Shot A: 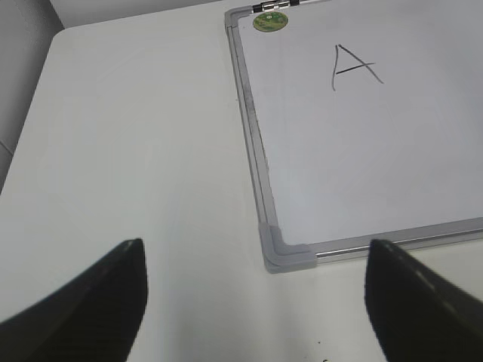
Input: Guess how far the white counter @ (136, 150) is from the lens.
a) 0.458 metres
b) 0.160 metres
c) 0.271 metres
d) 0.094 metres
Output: a
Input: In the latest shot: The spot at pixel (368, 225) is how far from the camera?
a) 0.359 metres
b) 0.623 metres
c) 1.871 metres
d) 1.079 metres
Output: a
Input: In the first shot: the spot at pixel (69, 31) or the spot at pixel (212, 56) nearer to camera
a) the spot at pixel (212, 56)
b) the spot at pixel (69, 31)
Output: a
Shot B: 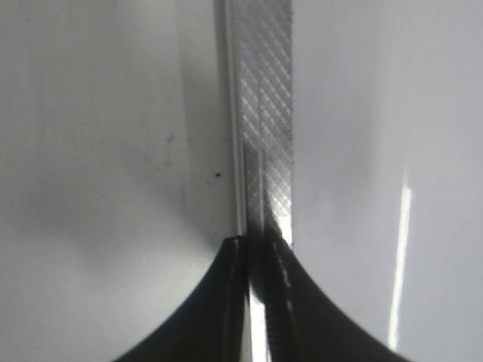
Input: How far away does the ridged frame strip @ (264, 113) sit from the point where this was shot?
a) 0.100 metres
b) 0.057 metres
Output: a
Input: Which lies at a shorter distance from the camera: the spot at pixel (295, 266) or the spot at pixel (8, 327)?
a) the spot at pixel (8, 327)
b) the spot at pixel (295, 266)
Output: b
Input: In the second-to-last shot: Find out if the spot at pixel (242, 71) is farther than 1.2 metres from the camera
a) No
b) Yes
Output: a
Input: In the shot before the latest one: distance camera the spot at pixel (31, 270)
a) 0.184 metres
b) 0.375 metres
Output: b
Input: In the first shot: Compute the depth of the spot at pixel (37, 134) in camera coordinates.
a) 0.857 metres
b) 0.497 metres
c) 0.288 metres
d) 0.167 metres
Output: b
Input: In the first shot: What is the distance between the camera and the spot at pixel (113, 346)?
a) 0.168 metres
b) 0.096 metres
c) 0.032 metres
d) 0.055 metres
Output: b
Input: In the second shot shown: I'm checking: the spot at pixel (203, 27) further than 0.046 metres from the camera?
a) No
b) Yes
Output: b
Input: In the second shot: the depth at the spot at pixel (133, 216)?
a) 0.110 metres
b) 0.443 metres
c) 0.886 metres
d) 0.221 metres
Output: a
